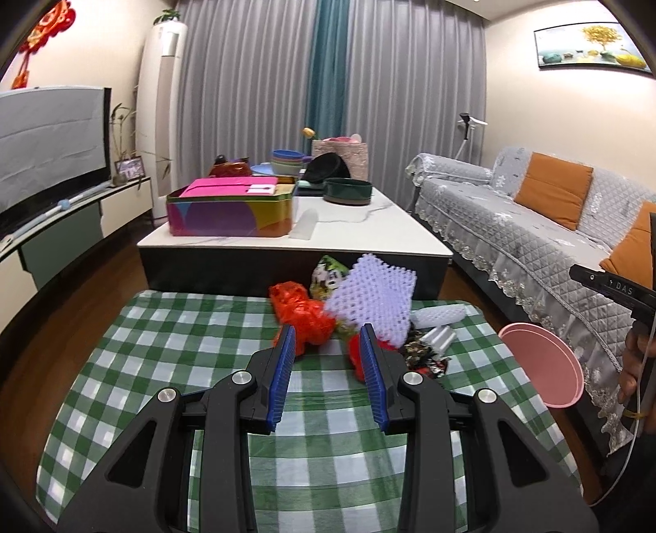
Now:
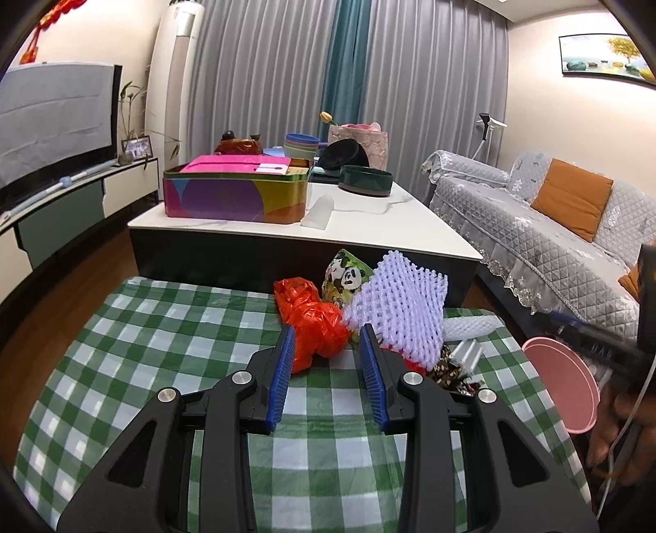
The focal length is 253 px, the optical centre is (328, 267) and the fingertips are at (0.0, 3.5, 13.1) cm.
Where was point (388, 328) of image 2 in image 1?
[360, 314]
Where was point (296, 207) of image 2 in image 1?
[284, 221]
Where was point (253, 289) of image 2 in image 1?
[252, 295]
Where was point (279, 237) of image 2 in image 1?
[271, 248]
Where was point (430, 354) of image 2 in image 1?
[397, 334]
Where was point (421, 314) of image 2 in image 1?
[390, 303]
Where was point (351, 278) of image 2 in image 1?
[334, 279]
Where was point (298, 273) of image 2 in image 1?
[289, 278]
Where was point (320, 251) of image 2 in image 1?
[307, 258]
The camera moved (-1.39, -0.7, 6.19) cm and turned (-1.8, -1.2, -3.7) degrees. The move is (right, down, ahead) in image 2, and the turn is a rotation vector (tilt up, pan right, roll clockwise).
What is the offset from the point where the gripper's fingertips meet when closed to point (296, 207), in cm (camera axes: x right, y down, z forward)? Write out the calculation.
Match in image 1: (284, 221)
Lens distortion: small
With the camera's turn undone = (284, 221) rotated by (1.8, 1.2, 3.7) degrees = (292, 210)
Parallax in x = 292 − 296 = -4 px, too small to triangulate
Depth by eye ≈ 36.1 cm
Right of the camera ≈ -4.6 cm
Down from the camera ≈ -8.8 cm
Offset = (right, down, depth) − fingertips = (-4.6, -8.8, 36.1) − (0.0, 3.5, 13.1) = (-4.6, -12.3, 23.0) cm
Between the fingers? no
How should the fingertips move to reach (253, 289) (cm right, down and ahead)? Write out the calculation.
Match in image 1: (252, 295)
Lens distortion: small
With the camera's turn undone = (252, 295) rotated by (1.8, 1.2, 3.7) degrees = (257, 282)
Parallax in y = 282 − 289 = -7 px, too small to triangulate
Depth by eye ≈ 37.4 cm
Right of the camera ≈ -11.4 cm
Down from the camera ≈ 3.4 cm
Offset = (right, down, depth) − fingertips = (-11.4, 3.4, 37.4) − (0.0, 3.5, 13.1) = (-11.4, -0.1, 24.3) cm
Between the fingers? no
